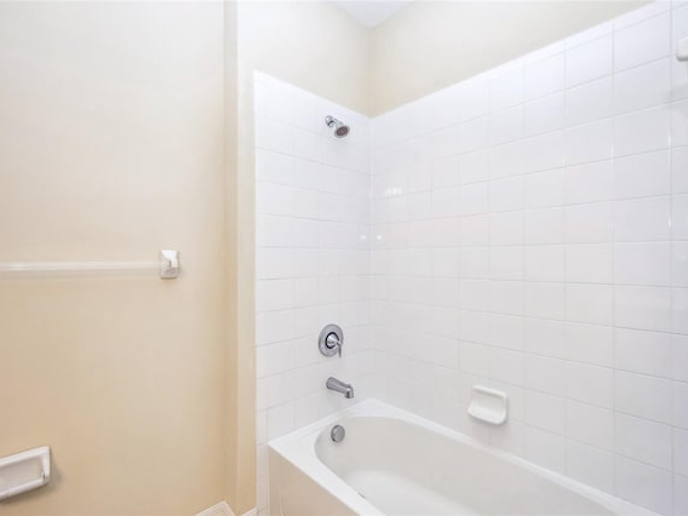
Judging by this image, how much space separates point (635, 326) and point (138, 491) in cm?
191

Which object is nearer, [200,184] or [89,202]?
[89,202]

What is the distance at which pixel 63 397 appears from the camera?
1.19 m

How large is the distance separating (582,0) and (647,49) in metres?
0.32

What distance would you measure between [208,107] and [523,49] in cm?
136

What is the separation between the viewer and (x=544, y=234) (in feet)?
4.26

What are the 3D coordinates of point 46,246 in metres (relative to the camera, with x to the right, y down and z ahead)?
(-0.99, -0.04, 1.16)

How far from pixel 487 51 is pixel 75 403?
7.04 feet

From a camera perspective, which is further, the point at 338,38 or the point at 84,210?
the point at 338,38

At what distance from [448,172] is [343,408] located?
1.34m

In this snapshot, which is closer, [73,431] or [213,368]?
[73,431]

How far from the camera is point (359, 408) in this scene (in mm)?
1872

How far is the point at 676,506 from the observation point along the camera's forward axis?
40.6 inches

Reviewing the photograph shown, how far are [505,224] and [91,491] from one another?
73.6 inches

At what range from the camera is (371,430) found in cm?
179

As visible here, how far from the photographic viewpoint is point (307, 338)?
5.42ft

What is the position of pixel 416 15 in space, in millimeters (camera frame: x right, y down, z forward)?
(381, -1274, 1754)

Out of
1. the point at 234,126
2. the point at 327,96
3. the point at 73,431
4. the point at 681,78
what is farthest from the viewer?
the point at 327,96

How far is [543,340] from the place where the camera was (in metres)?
1.30

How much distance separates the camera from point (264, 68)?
1546mm

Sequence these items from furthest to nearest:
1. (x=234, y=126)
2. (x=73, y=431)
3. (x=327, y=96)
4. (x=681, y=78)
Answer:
(x=327, y=96) → (x=234, y=126) → (x=73, y=431) → (x=681, y=78)

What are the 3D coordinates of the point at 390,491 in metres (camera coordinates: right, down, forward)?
(0.23, 1.15, 1.65)

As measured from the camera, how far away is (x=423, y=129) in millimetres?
1713
